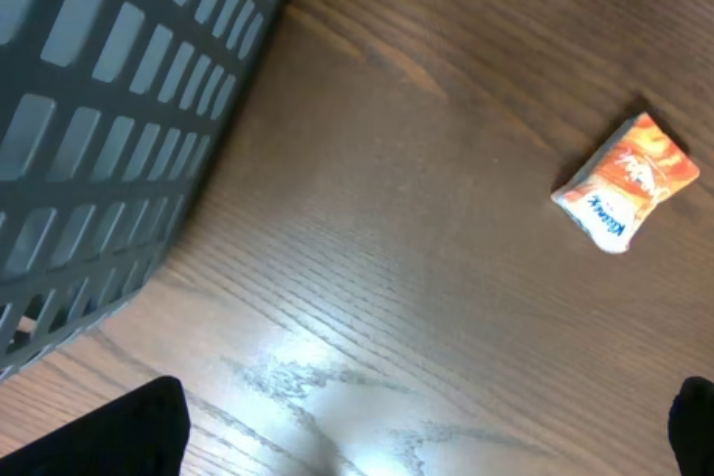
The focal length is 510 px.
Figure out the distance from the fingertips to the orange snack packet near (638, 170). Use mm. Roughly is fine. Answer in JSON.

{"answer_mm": 248}

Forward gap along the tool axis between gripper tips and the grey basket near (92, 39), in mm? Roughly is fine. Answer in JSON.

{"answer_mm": 87}

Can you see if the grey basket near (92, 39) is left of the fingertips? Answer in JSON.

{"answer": true}

